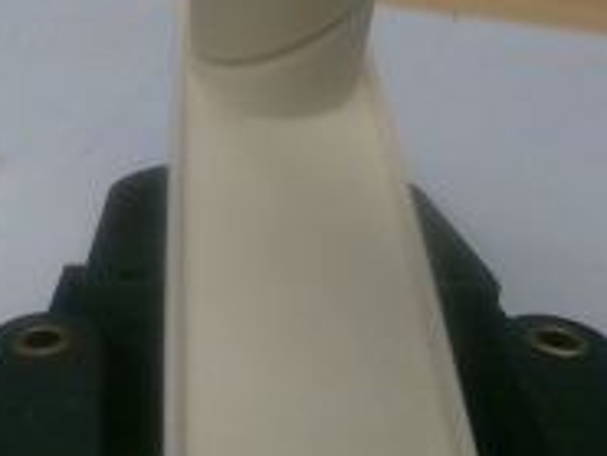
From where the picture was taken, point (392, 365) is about 7.5 cm away.
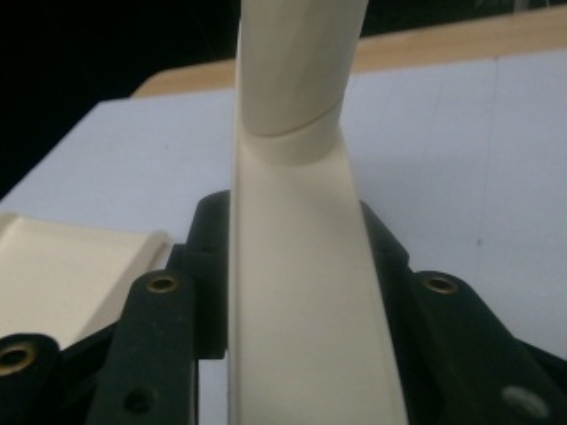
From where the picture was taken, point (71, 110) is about 88.2 cm away.
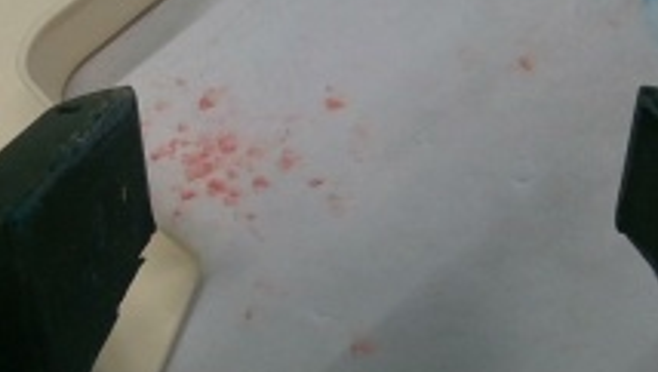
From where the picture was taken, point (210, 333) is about 14.1 cm away.
